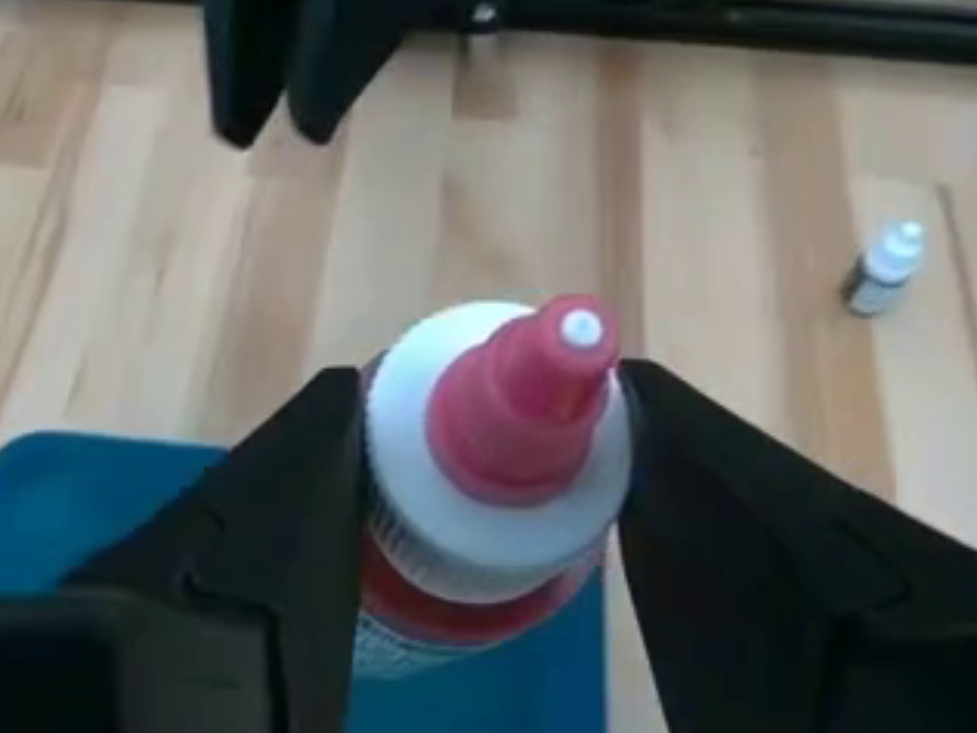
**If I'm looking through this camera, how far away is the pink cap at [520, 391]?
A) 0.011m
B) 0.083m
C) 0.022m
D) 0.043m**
B

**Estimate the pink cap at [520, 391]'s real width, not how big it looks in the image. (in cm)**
1.4cm

